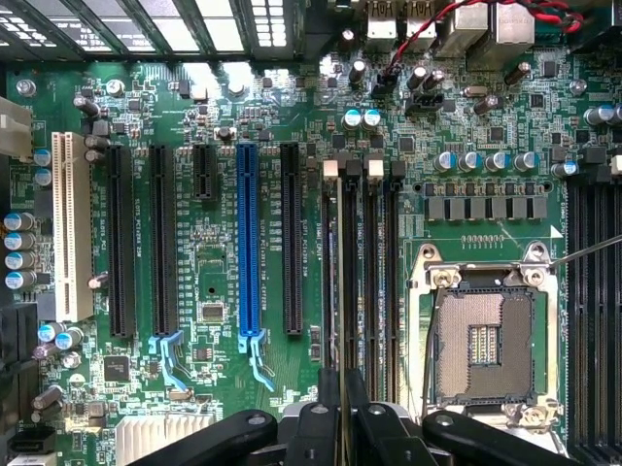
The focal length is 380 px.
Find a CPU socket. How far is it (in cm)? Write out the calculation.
Position in the image: (483, 340)
Edges: (482, 403), (484, 288)
Size in the image = sqrt((484 - 482)^2 + (403 - 288)^2) = 115 px
True size: about 5.8 cm
Depth = focal length * true size / size in the image = 380 * 5.8 / 115 = 19.2 cm
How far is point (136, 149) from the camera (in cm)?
18.5
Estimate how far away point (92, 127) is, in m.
0.183
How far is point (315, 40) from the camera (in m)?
0.186
